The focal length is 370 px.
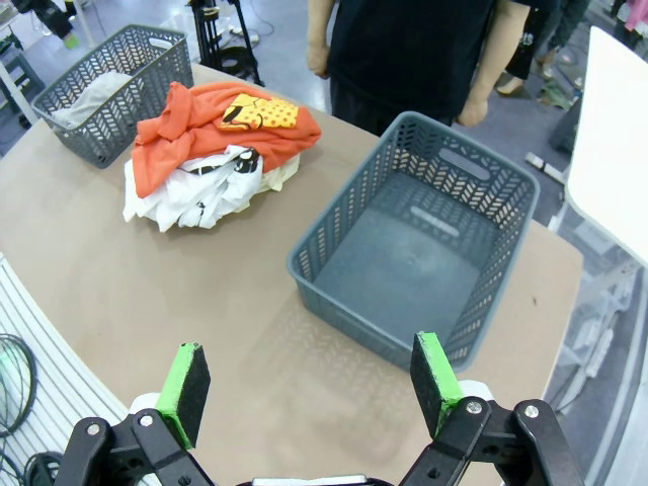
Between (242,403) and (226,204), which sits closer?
(242,403)

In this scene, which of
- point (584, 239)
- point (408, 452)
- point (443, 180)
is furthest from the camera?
point (584, 239)

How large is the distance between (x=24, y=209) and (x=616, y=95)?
1.557m

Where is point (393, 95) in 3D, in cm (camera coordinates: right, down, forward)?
(15.2, -34.7, 76.1)

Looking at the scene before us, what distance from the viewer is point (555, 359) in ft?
1.510

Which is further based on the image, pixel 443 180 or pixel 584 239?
pixel 584 239

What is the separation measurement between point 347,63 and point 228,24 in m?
2.047

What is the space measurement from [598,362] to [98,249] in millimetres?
1782

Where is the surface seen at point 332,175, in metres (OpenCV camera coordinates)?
(0.013, -0.124, 0.595)

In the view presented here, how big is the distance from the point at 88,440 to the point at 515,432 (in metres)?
0.117

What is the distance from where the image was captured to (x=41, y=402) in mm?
497

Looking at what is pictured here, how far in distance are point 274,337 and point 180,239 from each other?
21.4 centimetres

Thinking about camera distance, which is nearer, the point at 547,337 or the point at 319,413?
the point at 319,413

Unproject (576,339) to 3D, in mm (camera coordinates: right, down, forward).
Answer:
(1070, 374, 1278)

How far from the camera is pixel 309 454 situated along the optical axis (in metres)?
0.412

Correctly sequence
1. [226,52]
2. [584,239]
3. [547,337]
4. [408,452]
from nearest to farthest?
[408,452], [547,337], [584,239], [226,52]

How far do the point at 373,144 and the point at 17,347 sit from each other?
807mm

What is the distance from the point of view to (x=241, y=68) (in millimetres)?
2029

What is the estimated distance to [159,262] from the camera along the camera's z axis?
1.712 feet

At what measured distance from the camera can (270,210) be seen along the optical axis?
22.18 inches

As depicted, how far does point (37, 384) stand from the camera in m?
0.511

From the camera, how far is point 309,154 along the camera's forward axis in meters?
0.615

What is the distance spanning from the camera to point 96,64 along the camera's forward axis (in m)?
0.630
